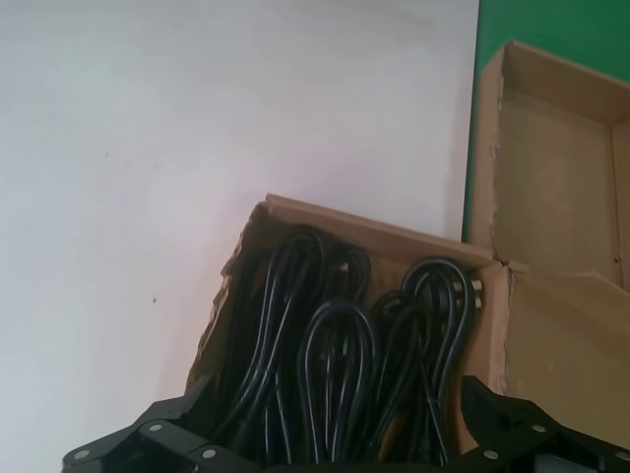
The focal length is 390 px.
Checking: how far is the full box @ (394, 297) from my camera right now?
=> 0.287 metres.
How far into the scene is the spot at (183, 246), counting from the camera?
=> 0.290 metres.
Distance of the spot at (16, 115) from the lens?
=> 0.292 metres.
